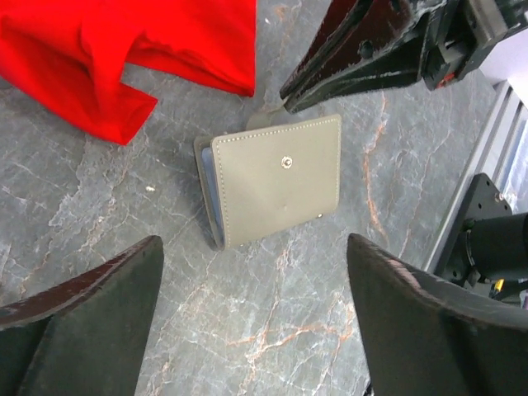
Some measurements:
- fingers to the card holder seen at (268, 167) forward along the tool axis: 0.08 metres
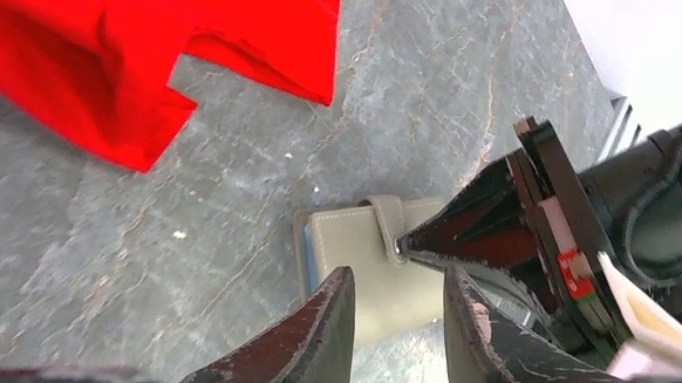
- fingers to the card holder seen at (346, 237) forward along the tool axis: 0.08 metres
